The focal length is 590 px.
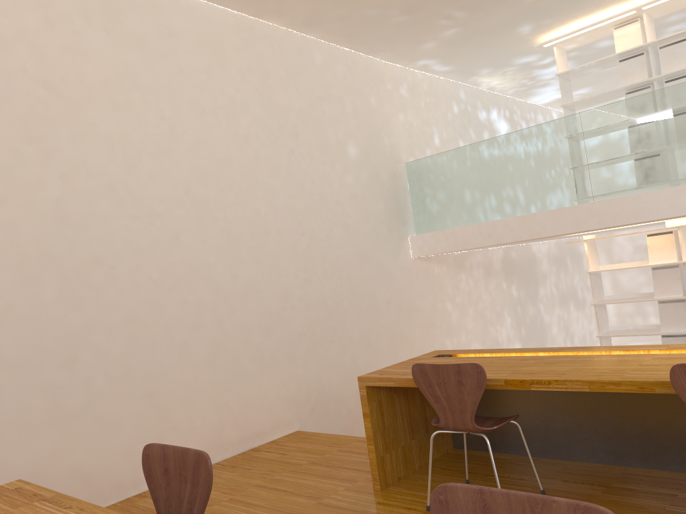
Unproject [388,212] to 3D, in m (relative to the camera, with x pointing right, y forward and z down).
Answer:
(0.46, 5.90, -0.44)

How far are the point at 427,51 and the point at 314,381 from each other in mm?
3511

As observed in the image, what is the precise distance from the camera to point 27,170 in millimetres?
3428

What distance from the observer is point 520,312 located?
769cm

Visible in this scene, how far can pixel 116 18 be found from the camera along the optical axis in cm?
397

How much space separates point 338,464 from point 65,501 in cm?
214

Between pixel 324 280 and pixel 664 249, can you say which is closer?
pixel 324 280

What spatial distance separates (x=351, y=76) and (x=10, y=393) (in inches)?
158

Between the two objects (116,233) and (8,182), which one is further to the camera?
(116,233)

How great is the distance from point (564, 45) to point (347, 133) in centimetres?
260

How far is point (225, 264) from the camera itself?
4.36 m

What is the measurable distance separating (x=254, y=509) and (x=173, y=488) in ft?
4.63

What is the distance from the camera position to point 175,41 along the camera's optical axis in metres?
4.30

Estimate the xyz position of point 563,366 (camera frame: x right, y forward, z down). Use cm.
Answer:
(99, 268, 49)

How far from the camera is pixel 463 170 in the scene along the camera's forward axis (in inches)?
226

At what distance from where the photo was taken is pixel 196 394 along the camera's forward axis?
4.05m

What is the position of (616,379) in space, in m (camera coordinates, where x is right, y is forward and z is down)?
(1.05, 2.28, 0.47)

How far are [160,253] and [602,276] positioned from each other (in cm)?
825

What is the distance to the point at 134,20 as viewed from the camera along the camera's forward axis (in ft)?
13.4

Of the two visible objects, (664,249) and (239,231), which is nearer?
(239,231)

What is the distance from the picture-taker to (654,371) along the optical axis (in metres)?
2.34

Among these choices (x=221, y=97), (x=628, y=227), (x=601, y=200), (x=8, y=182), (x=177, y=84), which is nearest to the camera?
(x=8, y=182)

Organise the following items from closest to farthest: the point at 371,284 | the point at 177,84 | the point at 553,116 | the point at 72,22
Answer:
1. the point at 72,22
2. the point at 177,84
3. the point at 371,284
4. the point at 553,116
